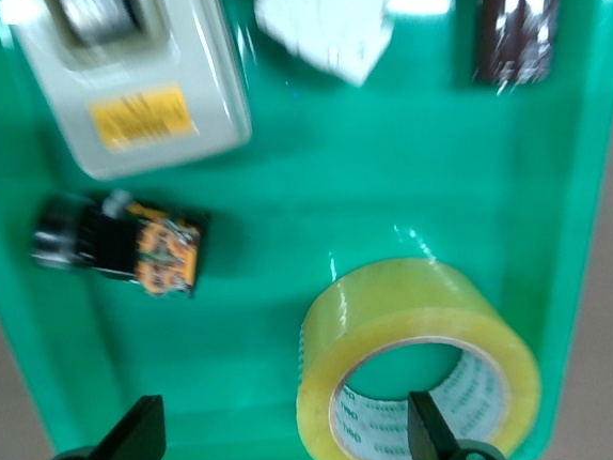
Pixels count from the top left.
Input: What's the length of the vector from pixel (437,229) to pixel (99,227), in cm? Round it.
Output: 15 centimetres
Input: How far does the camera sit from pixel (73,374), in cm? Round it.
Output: 20 centimetres
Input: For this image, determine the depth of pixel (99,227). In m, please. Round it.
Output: 0.17 metres
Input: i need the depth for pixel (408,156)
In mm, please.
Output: 190 millimetres
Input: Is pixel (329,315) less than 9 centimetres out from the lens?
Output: no
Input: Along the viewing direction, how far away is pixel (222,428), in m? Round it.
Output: 0.24 metres
